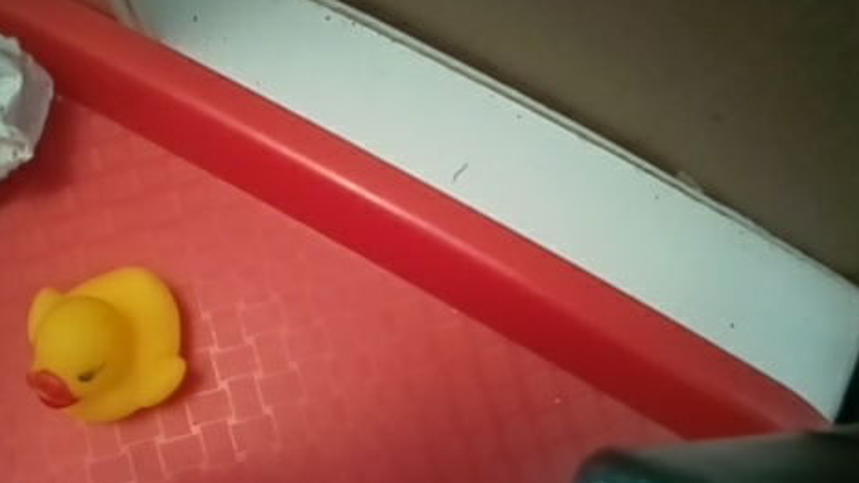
Could you tell me the width of the duck?
a: 1.1 in
b: 0.6 in
c: 2.0 in
a
